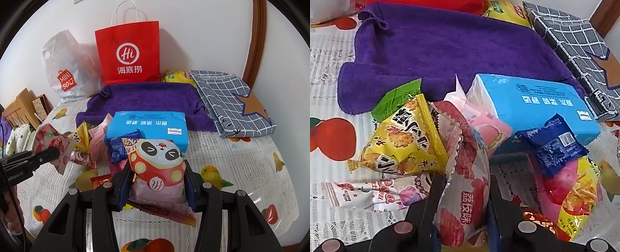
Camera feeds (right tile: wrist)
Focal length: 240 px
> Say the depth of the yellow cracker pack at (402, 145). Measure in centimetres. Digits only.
16.7
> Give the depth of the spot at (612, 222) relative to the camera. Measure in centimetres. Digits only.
24.2
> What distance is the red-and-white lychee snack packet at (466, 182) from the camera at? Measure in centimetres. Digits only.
9.3
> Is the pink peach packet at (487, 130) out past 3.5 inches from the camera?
yes
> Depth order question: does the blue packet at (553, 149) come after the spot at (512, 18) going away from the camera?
no
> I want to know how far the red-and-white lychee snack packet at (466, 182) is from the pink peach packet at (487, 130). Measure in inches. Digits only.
4.6
